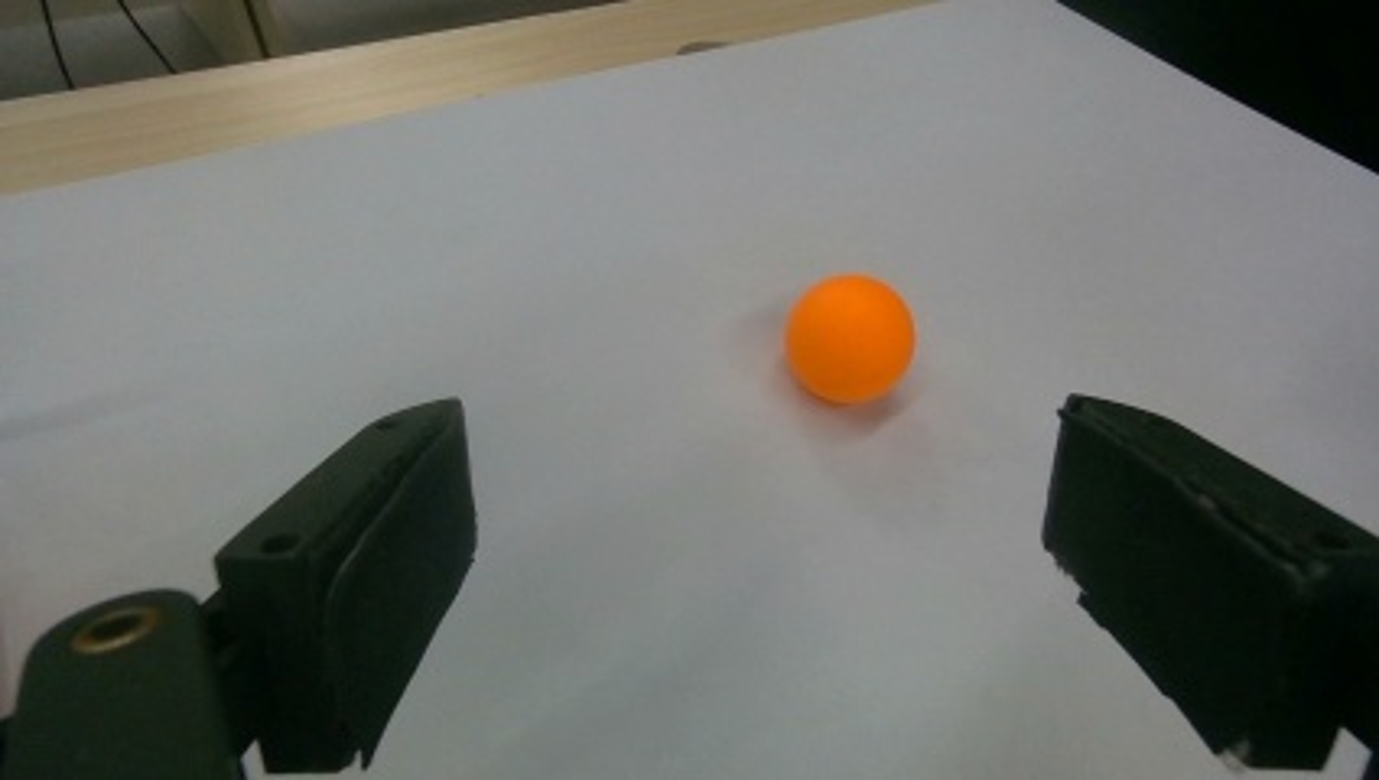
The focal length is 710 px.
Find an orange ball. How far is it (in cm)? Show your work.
Location: (850, 329)
Edge pixels: (785, 338), (915, 338)
Apparent size = 915 - 785 = 130 px
Actual size ≈ 3.8 cm
Depth = focal length · actual size / apparent size = 710 · 3.8 / 130 = 20.8 cm
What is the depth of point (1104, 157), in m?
0.348
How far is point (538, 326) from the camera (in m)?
0.228
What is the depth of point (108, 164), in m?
0.280
